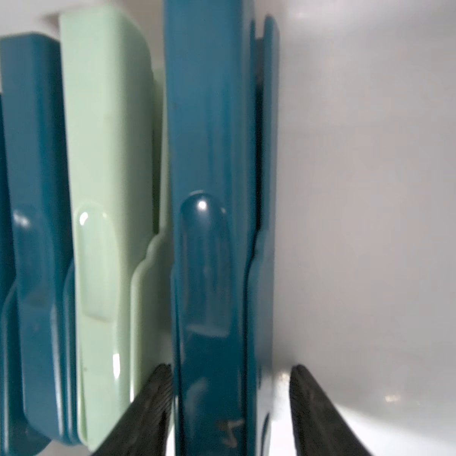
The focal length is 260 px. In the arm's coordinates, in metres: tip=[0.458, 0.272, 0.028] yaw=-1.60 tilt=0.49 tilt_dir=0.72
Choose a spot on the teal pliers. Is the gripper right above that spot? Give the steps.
Teal pliers: pixel (211, 158)
Going straight down, the gripper lands at: (230, 375)
Error right in the image: about 0.005 m (as if seen from straight overhead; perspective puts the point's pixel left of the landing spot)
Error up in the image: about 0.069 m
Image right, in the arm's axes = (cos(yaw), sin(yaw)) = (cos(-1.60), sin(-1.60)) = (-0.029, -1.000)
Image up, in the arm's axes = (-sin(yaw), cos(yaw)) = (1.000, -0.029)
Move = error right * image right + error up * image up = 0.005 * (-0.029, -1.000) + 0.069 * (1.000, -0.029) = (0.069, -0.007) m
Goal = tip + move = (0.458, 0.272) + (0.069, -0.007) = (0.527, 0.265) m
Length of the move = sqrt(0.069^2 + (-0.007)^2) = 0.069 m
Lined up (within 0.02 m)? 0.069 >= 0.02, so no
